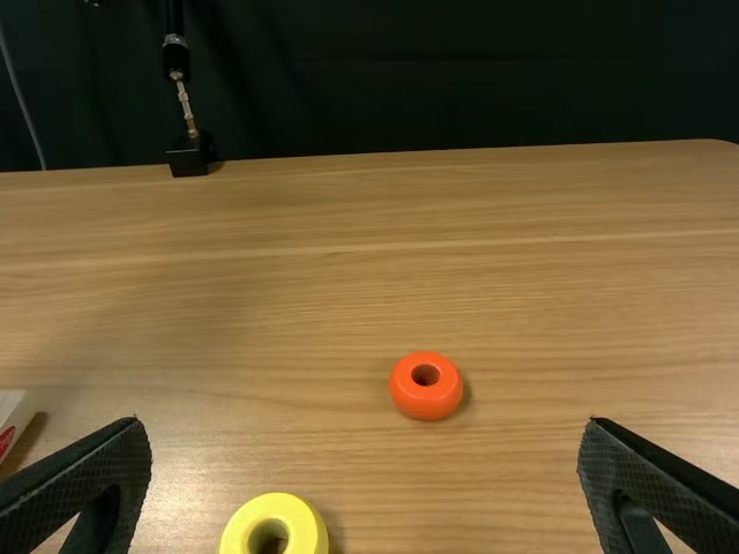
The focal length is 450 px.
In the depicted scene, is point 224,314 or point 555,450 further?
point 224,314

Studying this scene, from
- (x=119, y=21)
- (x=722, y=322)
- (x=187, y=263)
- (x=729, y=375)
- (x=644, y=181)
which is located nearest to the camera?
(x=729, y=375)

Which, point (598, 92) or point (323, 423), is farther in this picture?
point (598, 92)

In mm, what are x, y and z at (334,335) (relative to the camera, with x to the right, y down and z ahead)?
(-20, 41, 326)

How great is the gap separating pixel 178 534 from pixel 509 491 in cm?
16.7

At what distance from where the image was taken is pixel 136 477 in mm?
90

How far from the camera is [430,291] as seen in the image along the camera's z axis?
0.36 metres

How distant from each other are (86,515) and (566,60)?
72.4 cm

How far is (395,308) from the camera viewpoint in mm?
347

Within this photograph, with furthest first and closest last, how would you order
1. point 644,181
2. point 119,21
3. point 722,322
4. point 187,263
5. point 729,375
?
point 119,21
point 644,181
point 187,263
point 722,322
point 729,375

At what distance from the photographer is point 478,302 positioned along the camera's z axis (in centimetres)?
34.7

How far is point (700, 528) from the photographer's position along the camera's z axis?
61mm

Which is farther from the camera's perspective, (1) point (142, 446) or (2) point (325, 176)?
(2) point (325, 176)

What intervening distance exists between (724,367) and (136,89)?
769 millimetres

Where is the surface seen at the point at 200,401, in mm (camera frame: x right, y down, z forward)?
(-103, 78, 284)

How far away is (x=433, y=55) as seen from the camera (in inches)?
24.78

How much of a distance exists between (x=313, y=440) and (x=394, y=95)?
21.74 inches

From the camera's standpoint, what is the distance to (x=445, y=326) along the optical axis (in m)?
0.33

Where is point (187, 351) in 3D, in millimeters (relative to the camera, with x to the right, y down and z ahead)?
(-125, 52, 321)

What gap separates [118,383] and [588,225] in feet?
1.38

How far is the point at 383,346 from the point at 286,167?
343mm

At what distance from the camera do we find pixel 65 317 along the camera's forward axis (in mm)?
359

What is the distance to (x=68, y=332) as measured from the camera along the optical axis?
1.126ft
